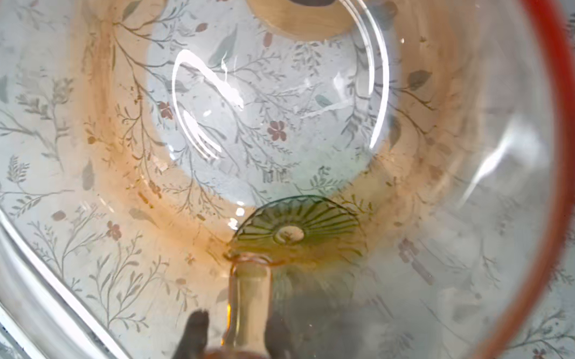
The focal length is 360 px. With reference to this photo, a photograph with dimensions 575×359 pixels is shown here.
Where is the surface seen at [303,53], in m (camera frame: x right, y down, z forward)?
(0.011, -0.099, 0.295)

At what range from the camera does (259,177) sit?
309 mm

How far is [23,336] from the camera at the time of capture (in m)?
0.316

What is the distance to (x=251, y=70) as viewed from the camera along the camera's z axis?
0.294 meters

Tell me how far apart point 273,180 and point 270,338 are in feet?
0.725

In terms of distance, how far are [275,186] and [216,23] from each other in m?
0.137

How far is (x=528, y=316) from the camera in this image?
0.354 meters

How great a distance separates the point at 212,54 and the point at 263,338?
0.244m

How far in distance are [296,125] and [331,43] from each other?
0.227 feet

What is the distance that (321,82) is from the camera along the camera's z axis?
30.2 centimetres

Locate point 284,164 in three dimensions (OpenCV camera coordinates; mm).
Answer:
(-5, -13, 310)

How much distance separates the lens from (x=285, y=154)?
0.309 metres

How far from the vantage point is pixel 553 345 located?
359mm

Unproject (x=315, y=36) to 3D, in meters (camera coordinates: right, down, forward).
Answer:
(0.022, -0.111, 0.294)

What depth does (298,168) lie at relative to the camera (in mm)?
312

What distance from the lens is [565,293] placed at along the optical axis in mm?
354
